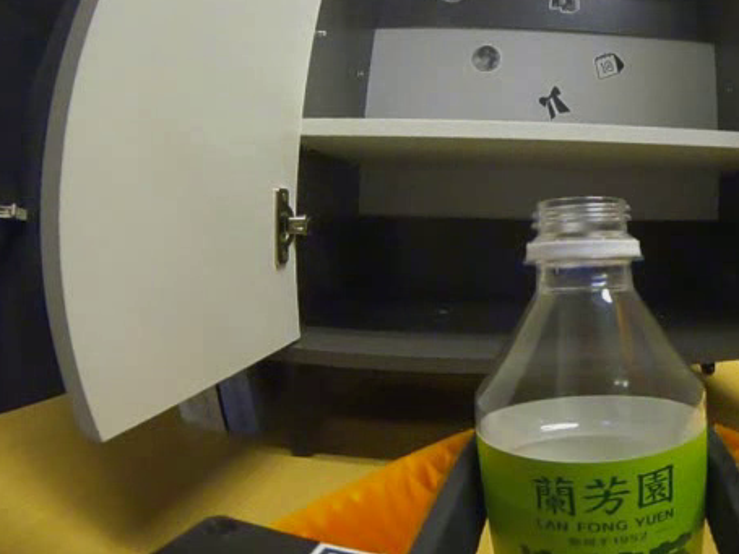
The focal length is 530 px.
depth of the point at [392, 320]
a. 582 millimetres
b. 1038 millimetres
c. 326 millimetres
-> a
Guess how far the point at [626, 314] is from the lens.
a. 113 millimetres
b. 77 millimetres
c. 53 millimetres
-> a
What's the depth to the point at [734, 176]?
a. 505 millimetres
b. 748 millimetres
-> a
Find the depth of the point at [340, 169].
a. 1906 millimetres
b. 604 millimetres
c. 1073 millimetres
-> b
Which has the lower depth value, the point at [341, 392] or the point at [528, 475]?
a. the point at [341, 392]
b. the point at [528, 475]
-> b
